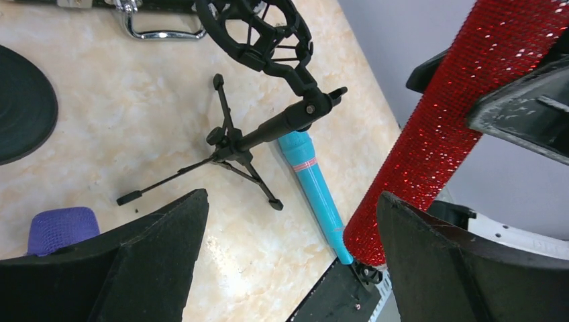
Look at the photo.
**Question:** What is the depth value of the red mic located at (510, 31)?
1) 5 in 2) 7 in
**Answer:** 1) 5 in

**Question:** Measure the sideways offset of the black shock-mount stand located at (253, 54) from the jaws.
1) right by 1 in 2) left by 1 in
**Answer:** 2) left by 1 in

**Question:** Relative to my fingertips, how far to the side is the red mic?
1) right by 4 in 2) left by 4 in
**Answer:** 1) right by 4 in

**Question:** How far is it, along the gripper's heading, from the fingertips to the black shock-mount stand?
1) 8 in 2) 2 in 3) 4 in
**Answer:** 3) 4 in

